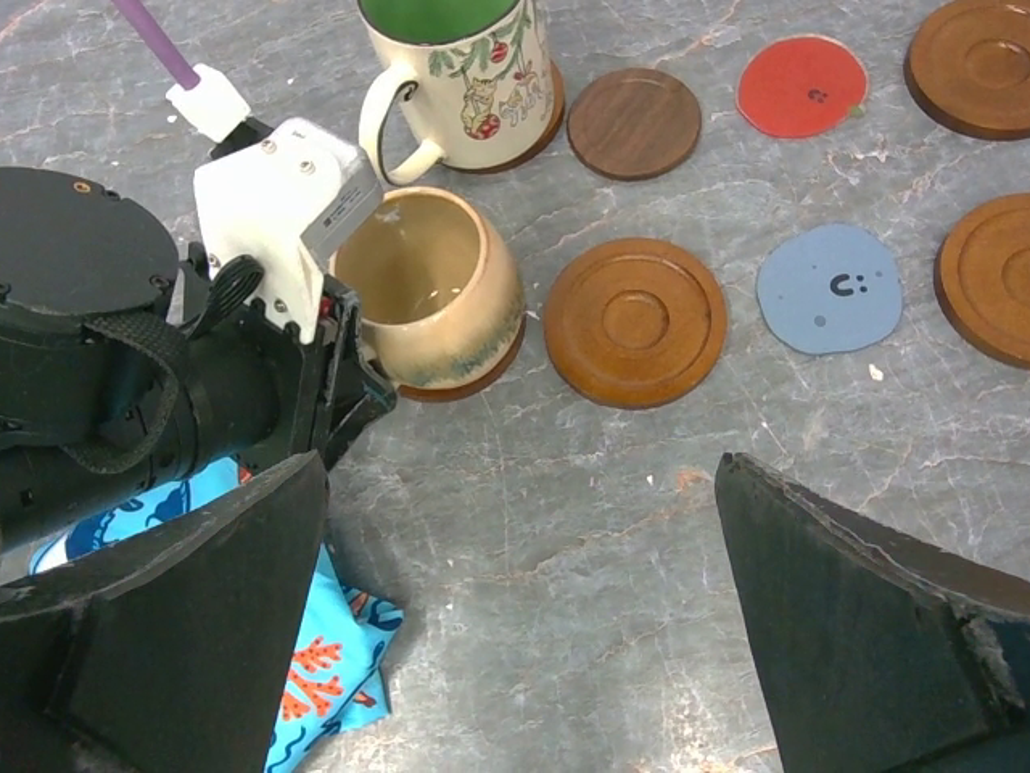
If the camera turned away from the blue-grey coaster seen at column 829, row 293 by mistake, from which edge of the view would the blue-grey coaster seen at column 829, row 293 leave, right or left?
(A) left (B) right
(B) right
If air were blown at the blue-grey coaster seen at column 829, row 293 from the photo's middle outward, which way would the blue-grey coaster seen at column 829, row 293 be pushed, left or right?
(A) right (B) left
(A) right
